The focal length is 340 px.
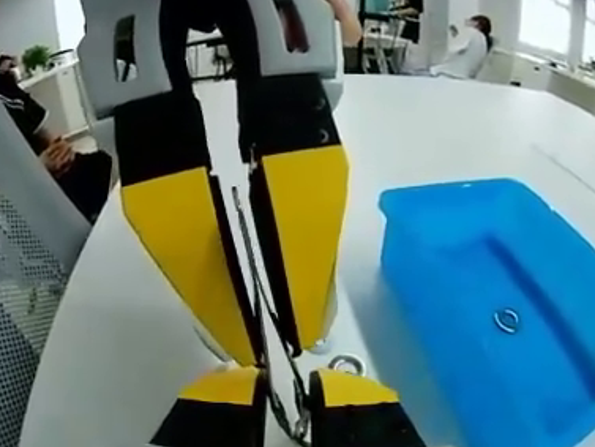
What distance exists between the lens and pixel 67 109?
2597mm

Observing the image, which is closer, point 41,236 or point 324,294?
point 324,294

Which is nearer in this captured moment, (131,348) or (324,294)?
(324,294)

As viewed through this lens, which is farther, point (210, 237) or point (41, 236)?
point (41, 236)

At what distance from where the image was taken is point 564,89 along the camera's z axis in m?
2.057

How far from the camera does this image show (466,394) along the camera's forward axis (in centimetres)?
12.1

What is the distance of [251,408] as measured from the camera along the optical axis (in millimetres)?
77

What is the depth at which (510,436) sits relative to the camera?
0.087 meters

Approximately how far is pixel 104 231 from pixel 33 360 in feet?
0.417

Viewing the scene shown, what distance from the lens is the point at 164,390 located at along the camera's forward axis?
144 mm

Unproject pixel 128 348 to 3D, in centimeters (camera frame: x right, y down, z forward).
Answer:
(-9.5, 7.1, 16.3)

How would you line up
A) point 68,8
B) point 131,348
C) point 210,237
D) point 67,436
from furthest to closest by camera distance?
1. point 68,8
2. point 131,348
3. point 67,436
4. point 210,237

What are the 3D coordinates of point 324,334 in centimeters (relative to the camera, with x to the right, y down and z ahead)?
(0.6, 2.6, 7.6)

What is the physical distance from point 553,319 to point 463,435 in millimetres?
106

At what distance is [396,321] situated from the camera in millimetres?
181

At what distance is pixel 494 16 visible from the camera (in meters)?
3.022

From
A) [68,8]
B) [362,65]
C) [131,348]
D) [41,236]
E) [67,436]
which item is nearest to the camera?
[67,436]

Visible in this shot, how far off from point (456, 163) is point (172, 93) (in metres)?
0.352

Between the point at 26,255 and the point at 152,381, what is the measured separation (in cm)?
16.1

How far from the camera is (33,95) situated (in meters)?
2.342

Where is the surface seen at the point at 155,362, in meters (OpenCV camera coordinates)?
(-0.076, 0.075, 0.157)

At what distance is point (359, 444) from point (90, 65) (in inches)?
4.59

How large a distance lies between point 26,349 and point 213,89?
0.613 meters
